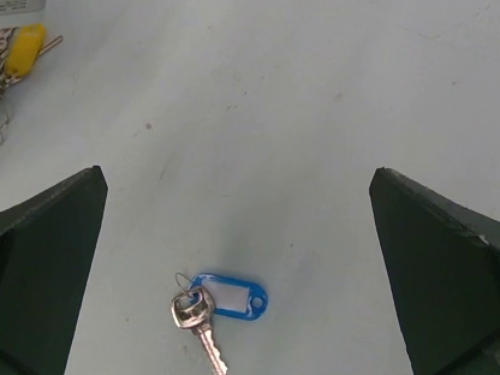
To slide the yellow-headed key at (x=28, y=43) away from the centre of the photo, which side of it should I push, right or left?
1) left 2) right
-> 2) right
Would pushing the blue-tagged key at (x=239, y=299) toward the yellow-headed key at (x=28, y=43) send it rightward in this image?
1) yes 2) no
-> 2) no
